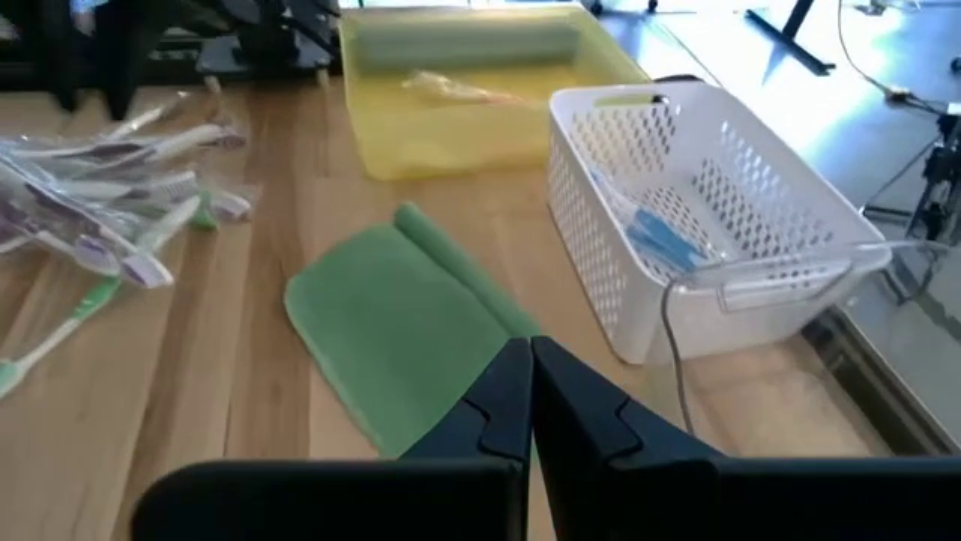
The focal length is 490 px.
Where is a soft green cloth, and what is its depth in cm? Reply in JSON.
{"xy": [406, 320], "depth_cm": 30.2}
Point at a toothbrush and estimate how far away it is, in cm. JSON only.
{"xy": [15, 368], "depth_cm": 26.6}
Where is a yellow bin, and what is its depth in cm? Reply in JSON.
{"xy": [515, 51], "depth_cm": 52.4}
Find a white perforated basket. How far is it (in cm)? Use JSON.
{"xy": [682, 158], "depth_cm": 40.9}
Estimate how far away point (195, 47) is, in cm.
49.3
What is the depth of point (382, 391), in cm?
27.5
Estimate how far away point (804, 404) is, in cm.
28.7
